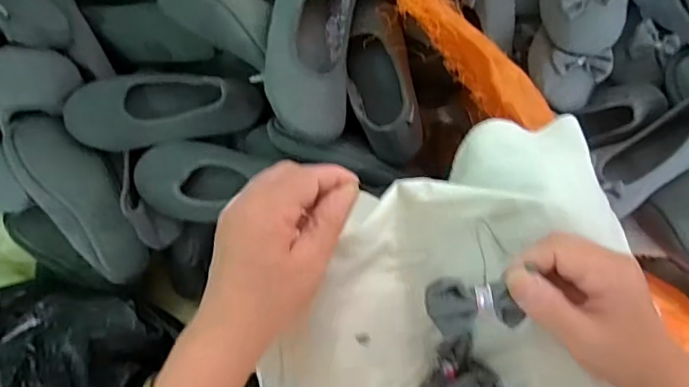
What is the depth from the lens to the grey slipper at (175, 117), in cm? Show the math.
Opposite edges: (65, 122), (260, 92)
Physical size across the view ≈ 25.0 cm
Apparent size = √((260 − 65)² + (122 − 92)²) = 197 px
Focal length ≈ 510 px
Depth = focal length × physical size / apparent size = 510 × 25.0 / 197 = 64.7 cm
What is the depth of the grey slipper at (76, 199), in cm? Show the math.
Opposite edges: (12, 120), (144, 271)
Physical size across the view ≈ 25.9 cm
Apparent size = √((144 − 12)² + (271 − 120)²) = 201 px
Depth = focal length × physical size / apparent size = 510 × 25.9 / 201 = 65.7 cm
